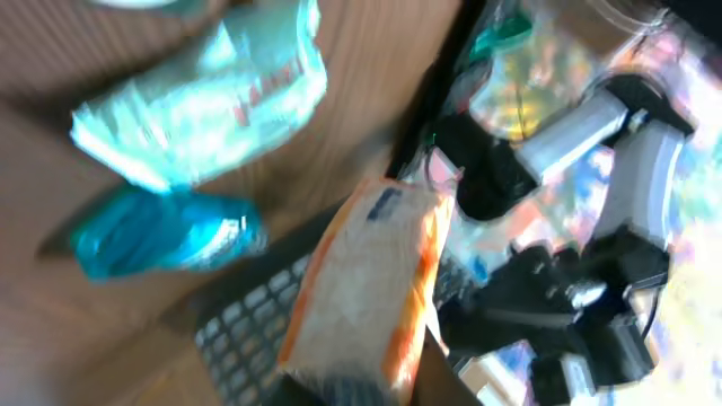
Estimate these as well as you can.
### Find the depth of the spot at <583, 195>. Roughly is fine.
120 cm.

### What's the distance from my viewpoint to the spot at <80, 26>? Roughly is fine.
14 cm.

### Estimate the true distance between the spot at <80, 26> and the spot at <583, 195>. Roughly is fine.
136 cm.

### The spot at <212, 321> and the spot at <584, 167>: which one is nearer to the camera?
The spot at <212, 321>.

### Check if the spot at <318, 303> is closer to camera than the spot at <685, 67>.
Yes.

